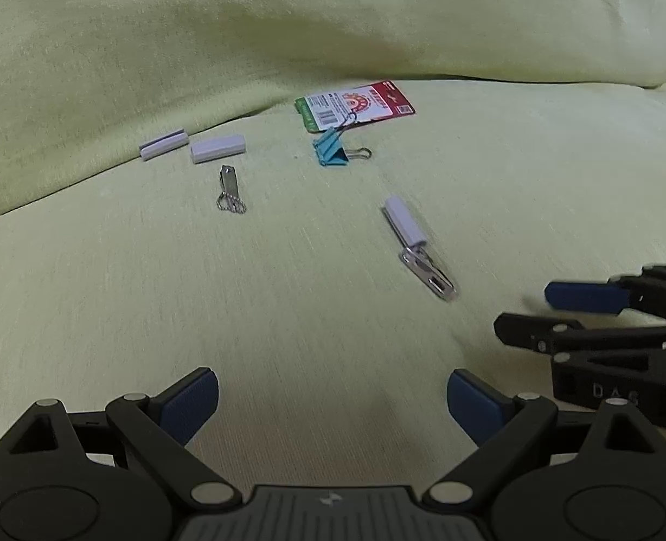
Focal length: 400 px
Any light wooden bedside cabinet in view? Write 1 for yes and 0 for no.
0
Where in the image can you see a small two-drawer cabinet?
Not in the image.
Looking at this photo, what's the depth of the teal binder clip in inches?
13.3
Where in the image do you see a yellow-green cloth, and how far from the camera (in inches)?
(278, 339), 9.1 inches
